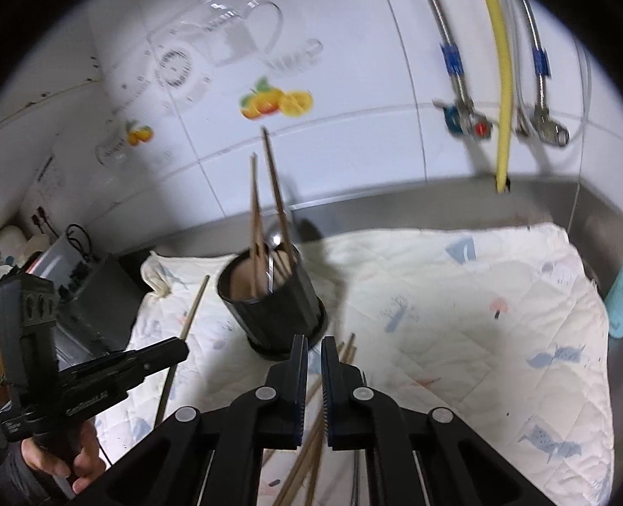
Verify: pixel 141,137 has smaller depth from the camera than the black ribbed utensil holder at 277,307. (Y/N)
N
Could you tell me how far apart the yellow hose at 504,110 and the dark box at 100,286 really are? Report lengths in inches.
I'd say 28.6 inches.
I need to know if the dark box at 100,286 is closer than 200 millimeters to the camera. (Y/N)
N
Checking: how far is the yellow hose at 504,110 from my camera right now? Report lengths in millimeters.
Roughly 230 millimeters.
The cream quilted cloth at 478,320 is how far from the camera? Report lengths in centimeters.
I'd say 25.8 centimeters.
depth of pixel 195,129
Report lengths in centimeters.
33.1 centimeters from the camera.
